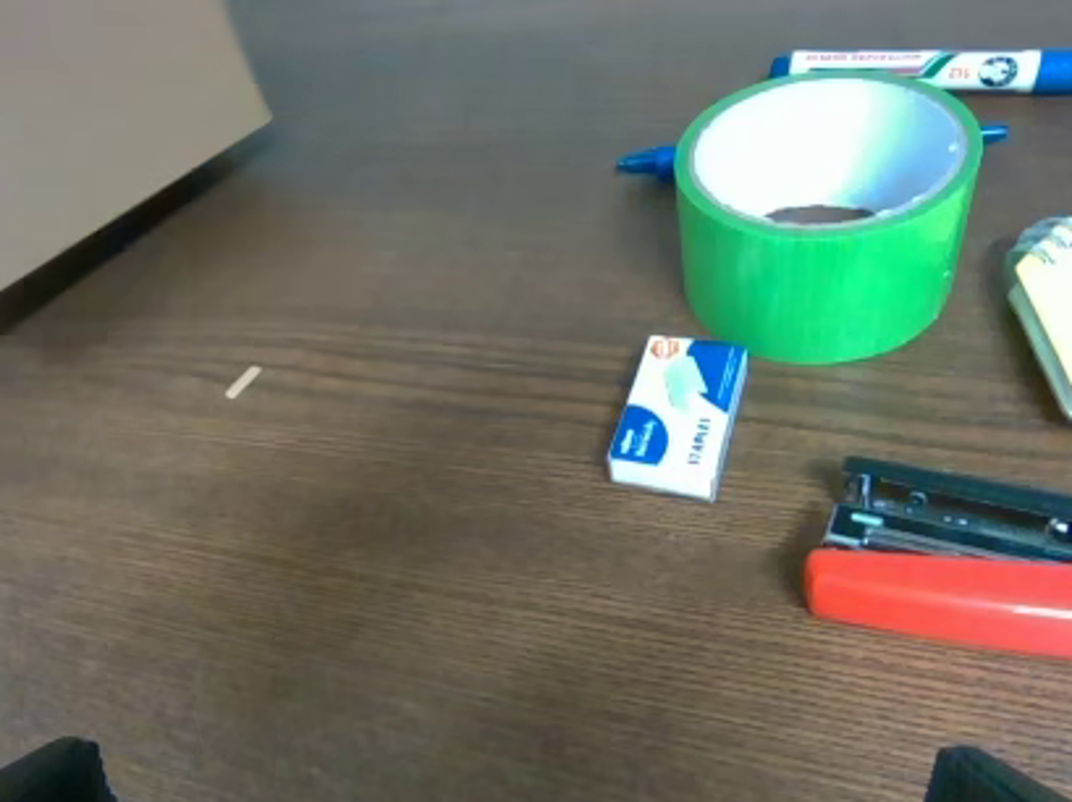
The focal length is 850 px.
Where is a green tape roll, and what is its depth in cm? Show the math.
Location: (821, 292)
Edge pixels: (680, 218), (965, 218)
Size in pixels = 965 − 680 = 285 px
Physical size ≈ 8.3 cm
Distance from the camera = focal length × physical size ÷ size in pixels = 850 × 8.3 ÷ 285 = 24.8 cm
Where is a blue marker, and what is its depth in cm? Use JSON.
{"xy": [1031, 69], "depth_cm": 32.5}
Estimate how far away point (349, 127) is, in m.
0.437
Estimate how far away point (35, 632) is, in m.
0.275
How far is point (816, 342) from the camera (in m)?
0.268
